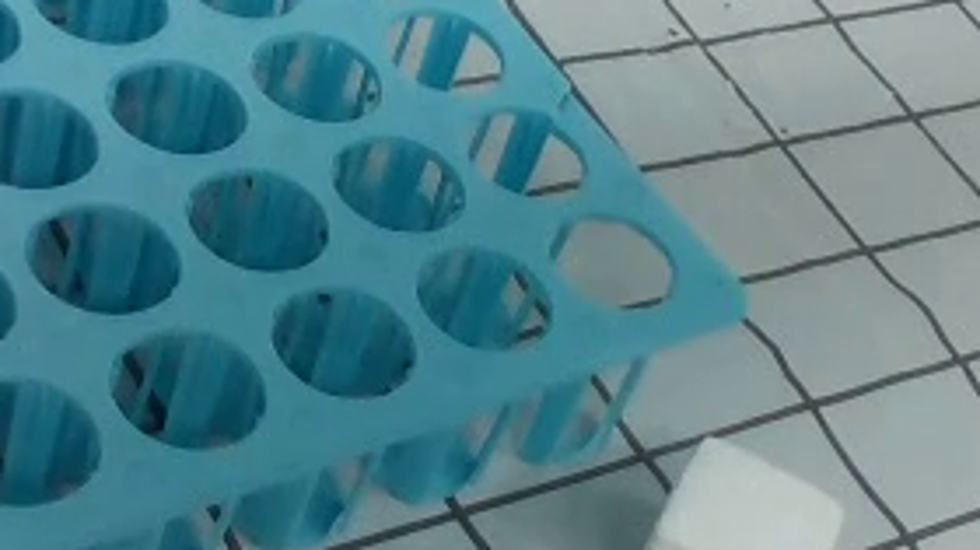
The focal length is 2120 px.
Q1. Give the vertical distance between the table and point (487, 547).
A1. 0.0 cm

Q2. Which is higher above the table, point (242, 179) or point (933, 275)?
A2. point (242, 179)

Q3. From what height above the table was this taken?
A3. 33.1 cm

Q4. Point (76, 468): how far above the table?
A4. 4.0 cm

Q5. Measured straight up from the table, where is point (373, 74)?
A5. 5.0 cm

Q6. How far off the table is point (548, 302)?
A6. 5.0 cm

